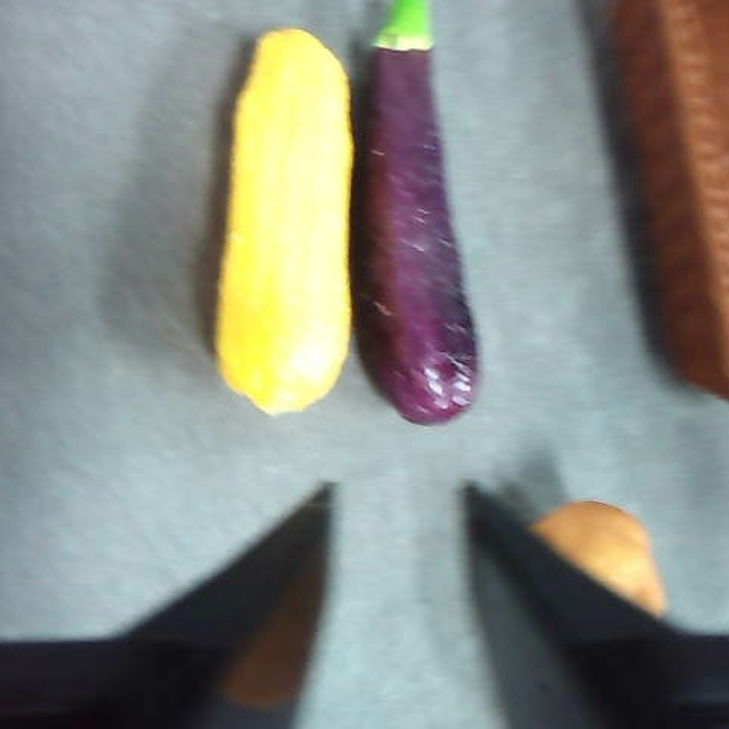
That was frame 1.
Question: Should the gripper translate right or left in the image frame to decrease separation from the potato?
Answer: right

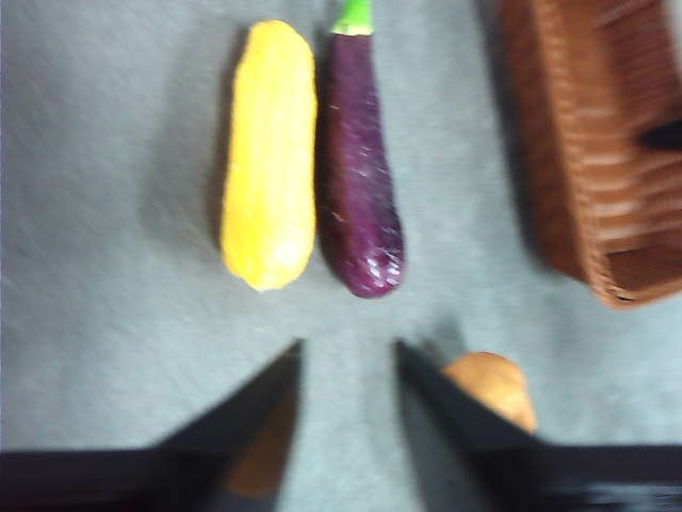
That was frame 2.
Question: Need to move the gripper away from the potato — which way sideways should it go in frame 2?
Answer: left

